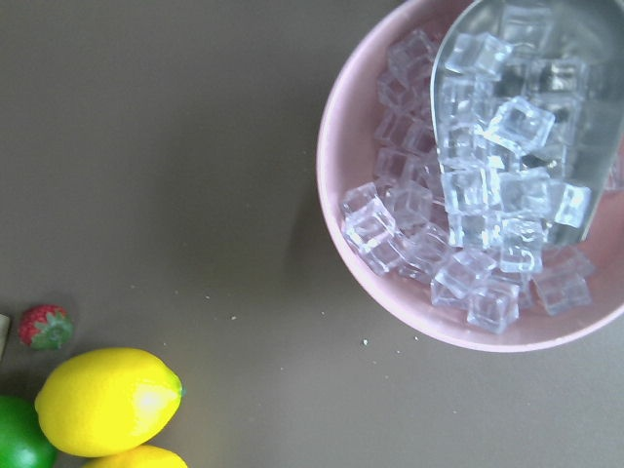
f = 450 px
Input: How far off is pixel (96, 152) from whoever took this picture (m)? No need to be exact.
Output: 0.33m
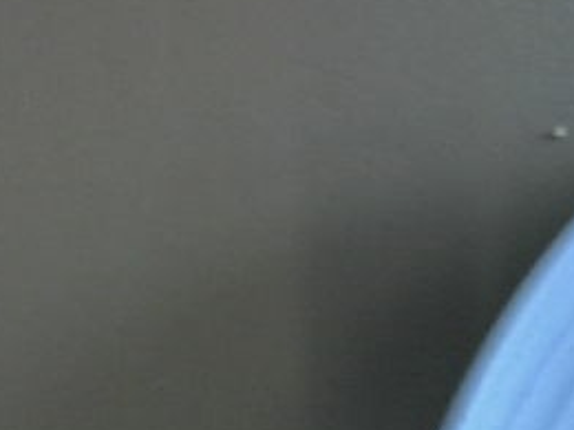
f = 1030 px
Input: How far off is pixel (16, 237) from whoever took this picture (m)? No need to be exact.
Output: 0.17m
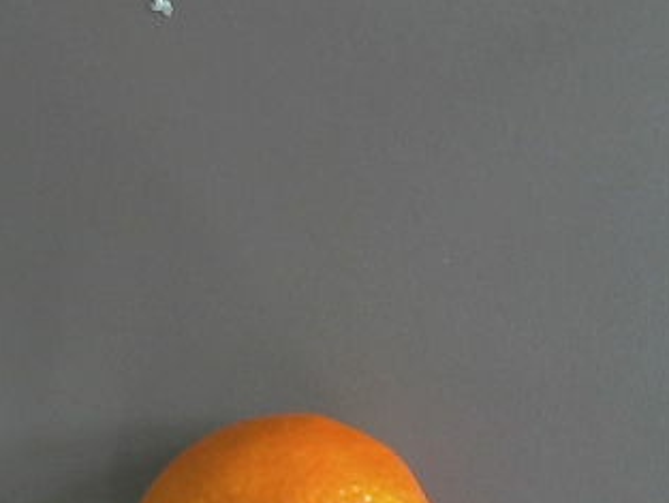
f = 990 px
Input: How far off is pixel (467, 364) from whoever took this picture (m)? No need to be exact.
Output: 0.25m
